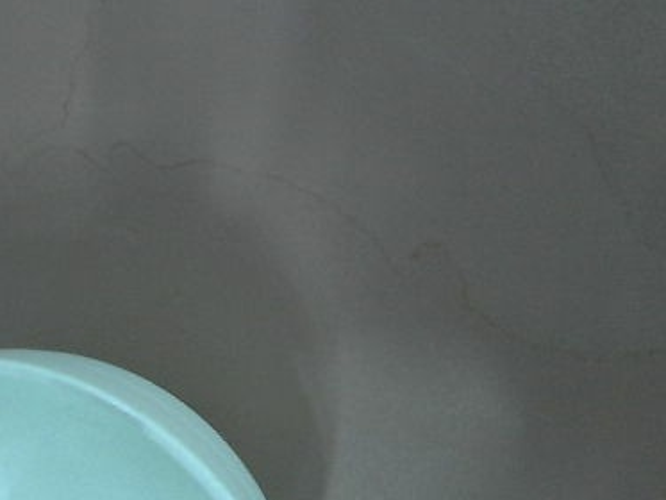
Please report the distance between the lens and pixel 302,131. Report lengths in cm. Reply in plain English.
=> The camera is separated from pixel 302,131 by 20.6 cm.
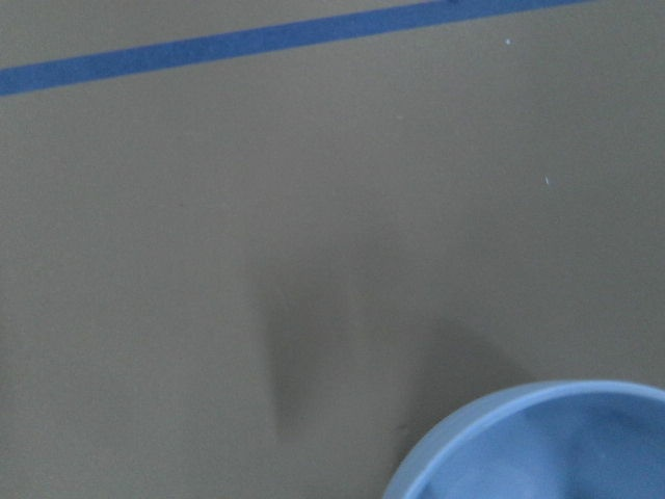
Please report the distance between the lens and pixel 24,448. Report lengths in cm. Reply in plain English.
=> The camera is separated from pixel 24,448 by 17.0 cm.
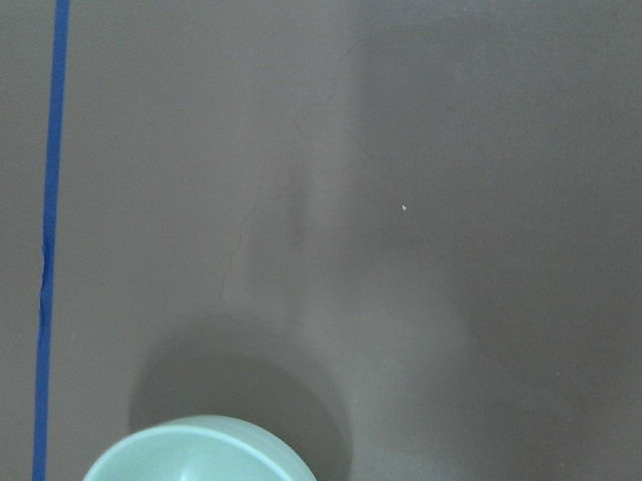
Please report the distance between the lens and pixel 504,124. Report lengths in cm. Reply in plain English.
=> The camera is separated from pixel 504,124 by 23.1 cm.
